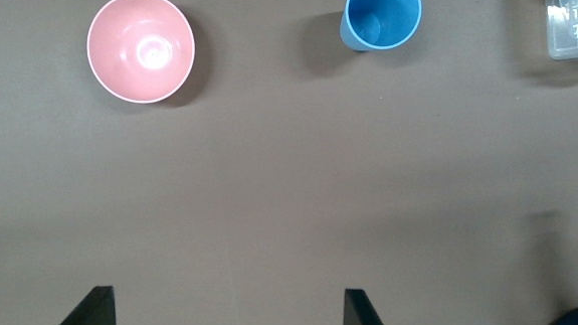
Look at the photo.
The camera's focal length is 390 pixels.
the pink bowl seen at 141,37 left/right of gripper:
left
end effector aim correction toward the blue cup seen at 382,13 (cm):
right 17.4; up 20.2
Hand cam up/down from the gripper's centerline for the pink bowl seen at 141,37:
up
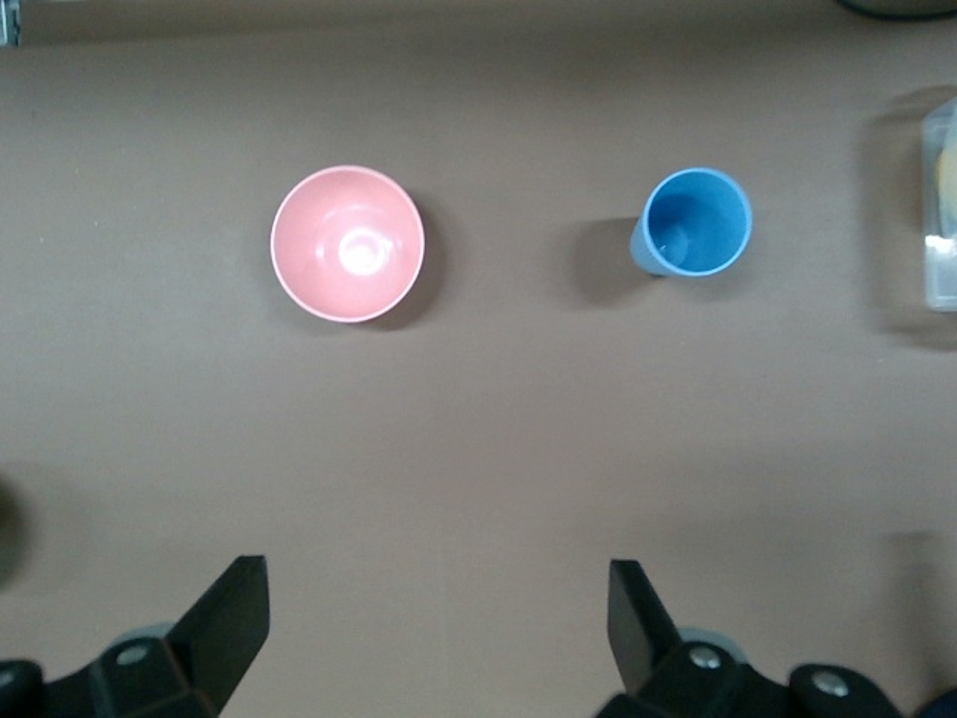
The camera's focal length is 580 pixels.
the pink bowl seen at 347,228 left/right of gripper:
left
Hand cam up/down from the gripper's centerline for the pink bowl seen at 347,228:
up
